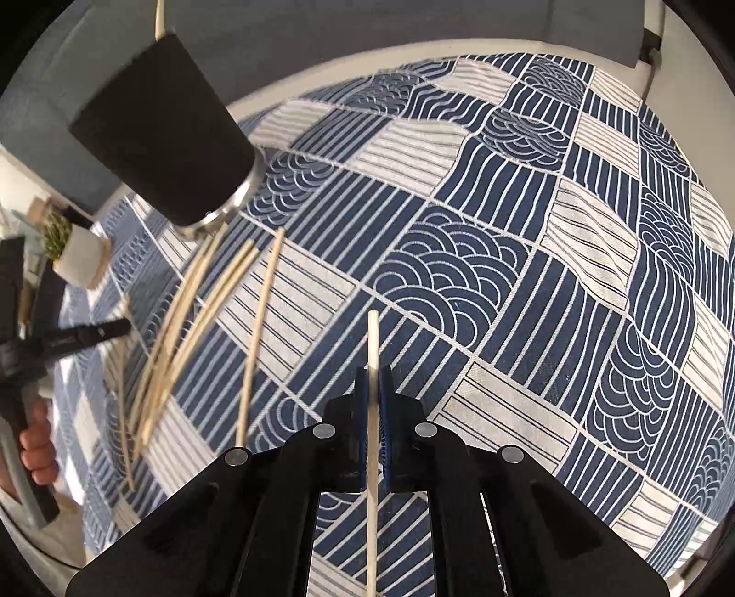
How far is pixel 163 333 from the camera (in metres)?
0.189

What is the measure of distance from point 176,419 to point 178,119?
213mm

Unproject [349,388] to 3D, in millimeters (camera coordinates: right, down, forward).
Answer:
(-9, 44, 145)

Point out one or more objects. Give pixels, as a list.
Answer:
- paler chopstick (373,335)

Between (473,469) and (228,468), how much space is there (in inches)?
2.55

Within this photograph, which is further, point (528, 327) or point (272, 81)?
point (272, 81)

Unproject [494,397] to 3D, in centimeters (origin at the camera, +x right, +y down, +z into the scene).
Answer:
(6.4, 4.6, 12.7)

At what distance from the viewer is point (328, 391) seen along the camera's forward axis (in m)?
0.147

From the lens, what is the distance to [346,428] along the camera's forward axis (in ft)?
0.277

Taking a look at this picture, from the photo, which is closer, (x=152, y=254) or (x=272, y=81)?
(x=152, y=254)

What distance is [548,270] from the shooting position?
13.9cm

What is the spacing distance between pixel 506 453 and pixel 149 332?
26.6 centimetres

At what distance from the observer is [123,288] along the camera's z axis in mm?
228

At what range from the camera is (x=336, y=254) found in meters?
0.174

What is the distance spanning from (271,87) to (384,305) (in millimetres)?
361

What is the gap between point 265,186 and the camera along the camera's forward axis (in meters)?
0.213

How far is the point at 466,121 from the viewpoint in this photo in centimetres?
19.0

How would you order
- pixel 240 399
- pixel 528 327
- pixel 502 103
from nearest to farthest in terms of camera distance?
pixel 528 327 → pixel 240 399 → pixel 502 103
